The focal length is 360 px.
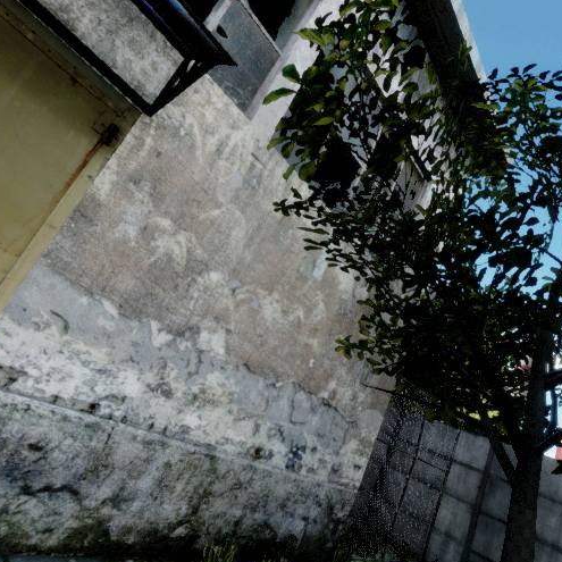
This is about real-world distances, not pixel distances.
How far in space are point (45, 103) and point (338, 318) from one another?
4.67 meters

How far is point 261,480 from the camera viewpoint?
5.30 metres

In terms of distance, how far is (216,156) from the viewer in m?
4.75

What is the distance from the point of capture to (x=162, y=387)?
4.36 m

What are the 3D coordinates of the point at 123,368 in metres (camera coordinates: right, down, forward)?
(-1.71, 0.97, 4.10)

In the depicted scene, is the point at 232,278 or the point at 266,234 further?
the point at 266,234

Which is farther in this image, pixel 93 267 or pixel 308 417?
pixel 308 417

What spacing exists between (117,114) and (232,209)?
1560 millimetres

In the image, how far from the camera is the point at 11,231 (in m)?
3.50

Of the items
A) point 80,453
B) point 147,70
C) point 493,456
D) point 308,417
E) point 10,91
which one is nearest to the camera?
point 10,91

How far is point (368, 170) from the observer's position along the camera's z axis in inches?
104

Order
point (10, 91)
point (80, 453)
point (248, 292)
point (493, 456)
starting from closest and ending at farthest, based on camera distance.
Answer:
point (10, 91)
point (80, 453)
point (248, 292)
point (493, 456)

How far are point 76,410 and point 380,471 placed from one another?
10.1 meters

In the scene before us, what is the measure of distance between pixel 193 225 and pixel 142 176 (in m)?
0.74

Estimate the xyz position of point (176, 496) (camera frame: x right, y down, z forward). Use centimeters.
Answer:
(-129, 270, 448)

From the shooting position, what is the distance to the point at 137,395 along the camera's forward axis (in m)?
4.19

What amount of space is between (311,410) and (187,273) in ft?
10.2

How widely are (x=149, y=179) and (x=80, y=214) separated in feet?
2.65

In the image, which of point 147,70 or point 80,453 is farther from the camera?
point 147,70

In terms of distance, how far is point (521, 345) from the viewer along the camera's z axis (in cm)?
530

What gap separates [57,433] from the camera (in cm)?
372

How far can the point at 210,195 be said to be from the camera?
4707mm

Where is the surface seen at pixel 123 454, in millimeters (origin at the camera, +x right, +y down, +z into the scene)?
(-1745, 1953, 4101)
